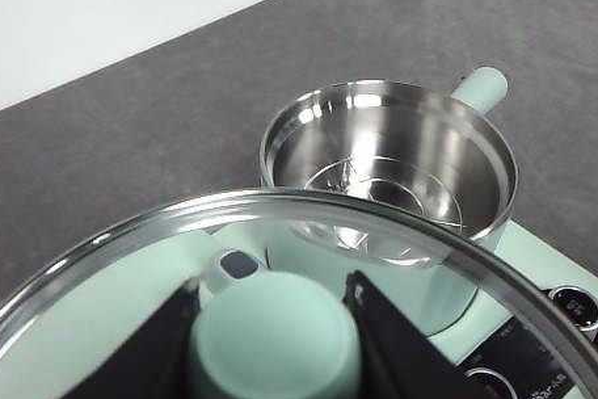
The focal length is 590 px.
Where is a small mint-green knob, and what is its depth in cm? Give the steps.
Location: (273, 364)
Endpoints: (188, 369), (361, 369)
Size in pixels = 361 - 188 = 173 px
Physical size: about 2.8 cm
Distance from the camera = focal length * physical size / size in pixels = 590 * 2.8 / 173 = 9.5 cm
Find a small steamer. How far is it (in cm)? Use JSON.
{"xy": [388, 159], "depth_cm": 43.4}
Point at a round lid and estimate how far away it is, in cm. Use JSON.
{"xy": [277, 336], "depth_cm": 9.8}
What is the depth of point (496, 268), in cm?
15.9
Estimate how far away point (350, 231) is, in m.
0.18
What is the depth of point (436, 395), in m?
0.08
